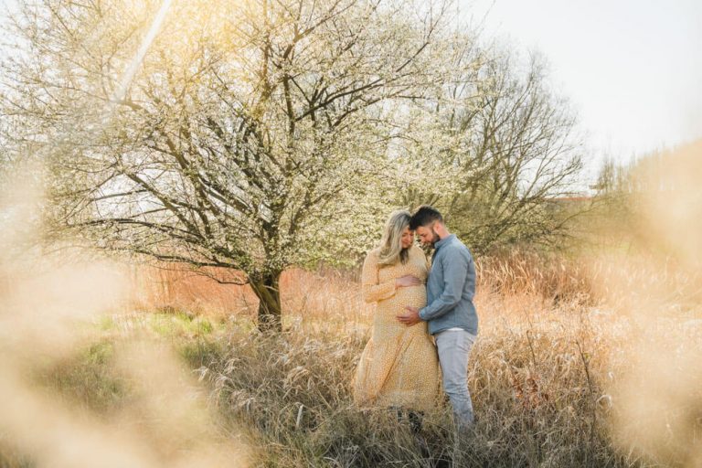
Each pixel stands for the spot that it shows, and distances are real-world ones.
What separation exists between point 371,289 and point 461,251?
0.79m

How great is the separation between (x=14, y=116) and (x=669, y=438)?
706 cm

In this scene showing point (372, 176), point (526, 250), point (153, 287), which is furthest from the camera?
point (526, 250)

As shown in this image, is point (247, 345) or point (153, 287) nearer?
point (247, 345)

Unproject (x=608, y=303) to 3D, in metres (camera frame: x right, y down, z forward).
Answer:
(3.13, 0.84, 6.91)

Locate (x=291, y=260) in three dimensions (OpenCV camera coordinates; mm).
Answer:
(-725, 315, 6883)

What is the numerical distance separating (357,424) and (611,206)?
16.4 meters

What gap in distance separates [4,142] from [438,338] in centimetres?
520

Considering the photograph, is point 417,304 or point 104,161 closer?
point 417,304

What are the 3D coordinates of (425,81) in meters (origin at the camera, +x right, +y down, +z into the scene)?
(0.95, -1.93, 7.23)

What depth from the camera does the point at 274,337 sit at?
6.46 m

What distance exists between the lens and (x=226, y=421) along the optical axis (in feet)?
15.3

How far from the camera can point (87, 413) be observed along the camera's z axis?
5023 millimetres

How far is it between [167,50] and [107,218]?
7.10 feet

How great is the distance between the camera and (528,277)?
841 cm

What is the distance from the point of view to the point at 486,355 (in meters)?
5.61

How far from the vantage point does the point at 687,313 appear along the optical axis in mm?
6859

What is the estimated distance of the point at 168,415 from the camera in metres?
5.00

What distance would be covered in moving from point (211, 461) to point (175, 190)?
12.0 feet

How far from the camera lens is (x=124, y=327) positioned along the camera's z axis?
25.2ft

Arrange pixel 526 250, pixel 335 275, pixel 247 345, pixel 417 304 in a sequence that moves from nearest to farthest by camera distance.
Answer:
pixel 417 304 → pixel 247 345 → pixel 335 275 → pixel 526 250

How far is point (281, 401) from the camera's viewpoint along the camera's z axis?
500cm

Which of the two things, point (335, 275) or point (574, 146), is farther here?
point (574, 146)
